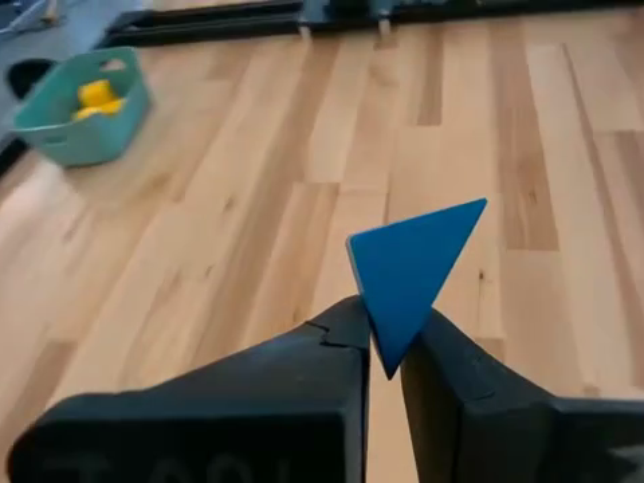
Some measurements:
How far off is point column 277, row 295 from whoever took this picture? Report lengths in centimetres. Answer in a sentence.
That's 33.5 cm.
From the camera, how far is point column 510, row 189? Report lengths in centimetres. Answer in a sentence.
It's about 35.9 cm away.
Is point column 348, row 77 more in the foreground than point column 428, row 420?
No.
I want the one farther from the camera, point column 419, row 98 or point column 443, row 184. Answer in a sentence.
The farther one is point column 419, row 98.
